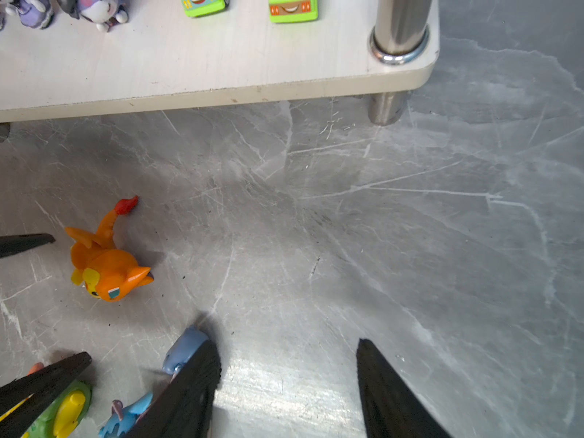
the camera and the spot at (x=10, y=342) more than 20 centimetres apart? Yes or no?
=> yes
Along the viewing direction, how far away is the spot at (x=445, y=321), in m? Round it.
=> 0.17 metres
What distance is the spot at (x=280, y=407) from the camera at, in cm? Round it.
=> 18 centimetres
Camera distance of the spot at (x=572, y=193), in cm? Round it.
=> 16 centimetres
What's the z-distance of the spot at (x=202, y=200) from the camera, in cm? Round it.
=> 22 centimetres
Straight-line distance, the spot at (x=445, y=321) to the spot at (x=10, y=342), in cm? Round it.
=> 41 centimetres
